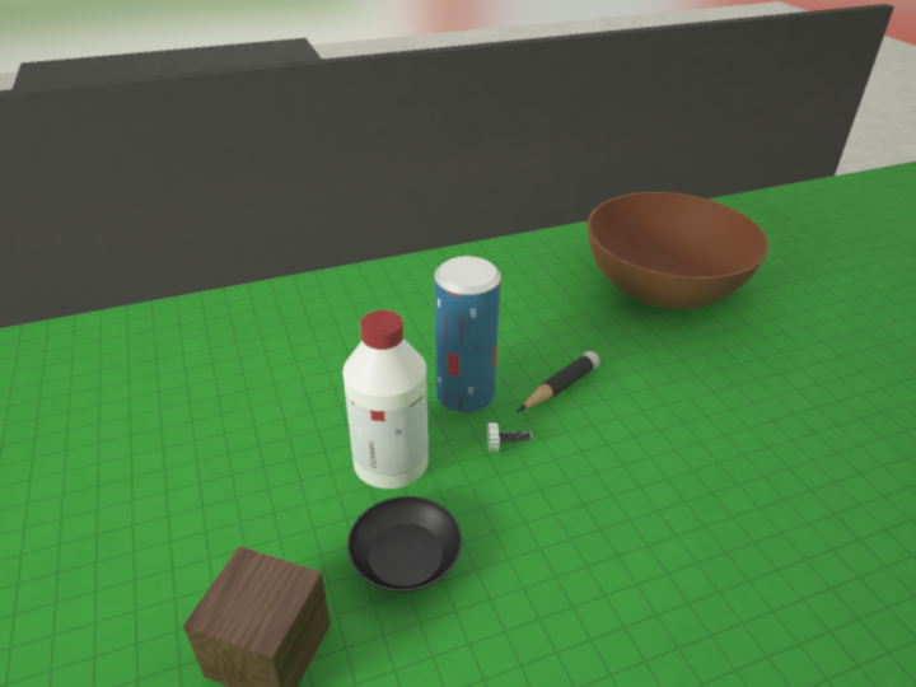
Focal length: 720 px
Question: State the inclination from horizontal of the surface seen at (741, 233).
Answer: approx. 73°

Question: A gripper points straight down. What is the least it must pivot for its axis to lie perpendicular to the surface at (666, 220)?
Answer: approx. 63°

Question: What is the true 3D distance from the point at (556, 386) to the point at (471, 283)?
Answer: approx. 14.4 centimetres

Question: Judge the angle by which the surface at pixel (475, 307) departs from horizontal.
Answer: approx. 90°

